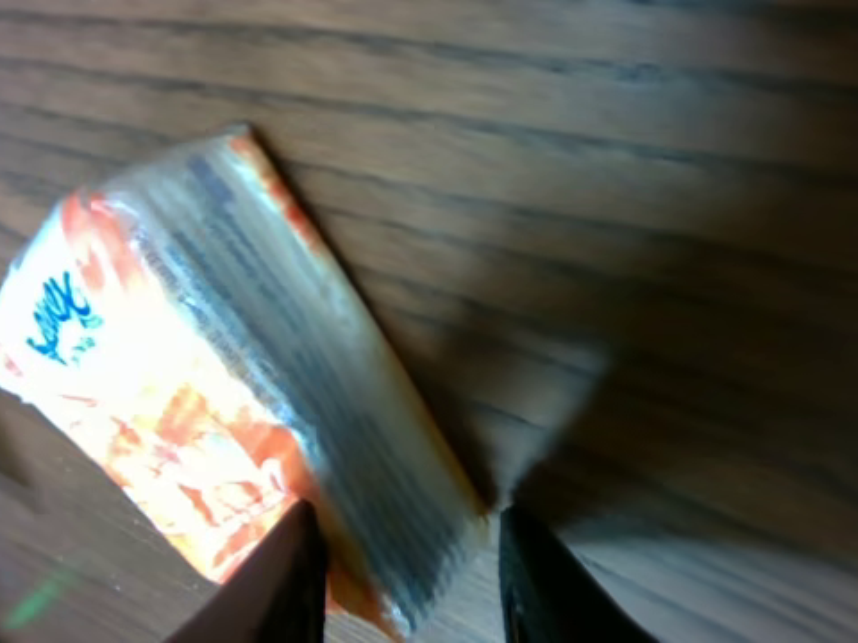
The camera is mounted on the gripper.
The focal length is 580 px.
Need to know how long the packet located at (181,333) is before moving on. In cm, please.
Approximately 7 centimetres

